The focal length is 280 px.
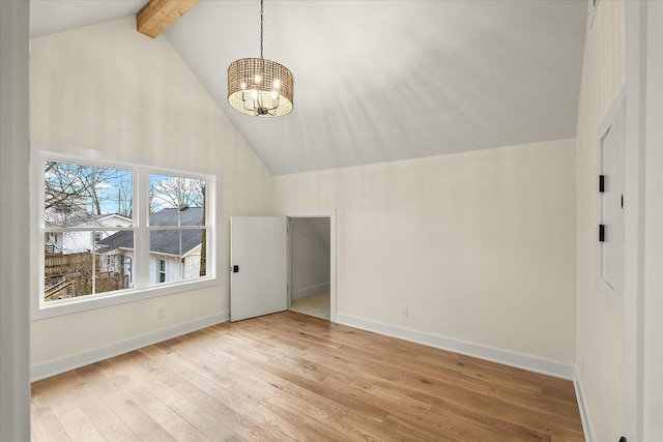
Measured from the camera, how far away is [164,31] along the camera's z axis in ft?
11.4

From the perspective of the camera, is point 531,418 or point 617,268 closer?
point 617,268

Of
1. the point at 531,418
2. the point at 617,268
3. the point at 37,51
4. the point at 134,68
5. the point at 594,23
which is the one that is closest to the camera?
the point at 617,268

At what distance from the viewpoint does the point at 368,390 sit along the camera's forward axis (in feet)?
8.00

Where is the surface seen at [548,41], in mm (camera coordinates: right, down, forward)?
(1634, -1350, 2125)

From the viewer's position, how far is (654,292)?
0.44 m

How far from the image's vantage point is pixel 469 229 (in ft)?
10.2

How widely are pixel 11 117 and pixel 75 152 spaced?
329 centimetres

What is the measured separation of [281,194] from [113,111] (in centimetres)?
243

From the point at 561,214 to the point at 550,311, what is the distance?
93 cm

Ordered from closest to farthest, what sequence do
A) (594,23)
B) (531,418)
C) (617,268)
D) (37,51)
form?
(617,268) → (594,23) → (531,418) → (37,51)

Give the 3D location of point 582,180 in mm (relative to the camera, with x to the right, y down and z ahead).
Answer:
(1996, -321, 2242)

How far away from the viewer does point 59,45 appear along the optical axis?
274cm

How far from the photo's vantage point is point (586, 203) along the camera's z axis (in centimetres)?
202

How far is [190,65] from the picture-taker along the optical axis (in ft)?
12.3

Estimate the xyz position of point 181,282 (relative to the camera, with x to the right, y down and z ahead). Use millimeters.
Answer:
(-1981, 809, 3734)

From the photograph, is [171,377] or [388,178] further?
[388,178]

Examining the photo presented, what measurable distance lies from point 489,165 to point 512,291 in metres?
1.34

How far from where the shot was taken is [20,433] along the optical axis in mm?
384

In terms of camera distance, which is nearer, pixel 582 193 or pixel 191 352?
pixel 582 193

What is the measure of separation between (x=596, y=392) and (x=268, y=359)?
2.62m

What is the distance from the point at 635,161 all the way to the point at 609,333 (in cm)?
143

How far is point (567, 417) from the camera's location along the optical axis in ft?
6.95
